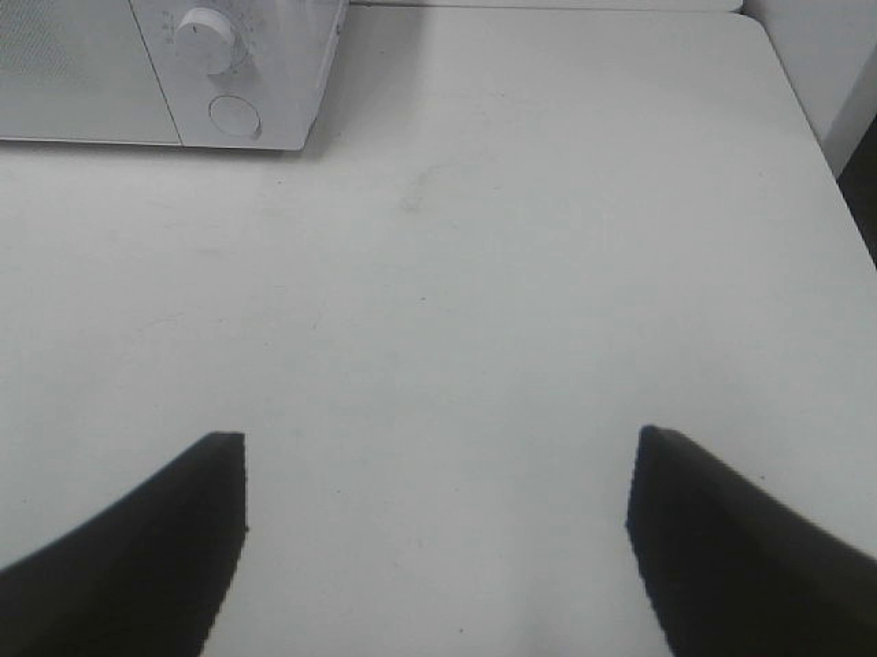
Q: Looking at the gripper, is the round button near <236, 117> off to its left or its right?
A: Left, that's it.
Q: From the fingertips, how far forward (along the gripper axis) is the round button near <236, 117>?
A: It's 41.0 centimetres.
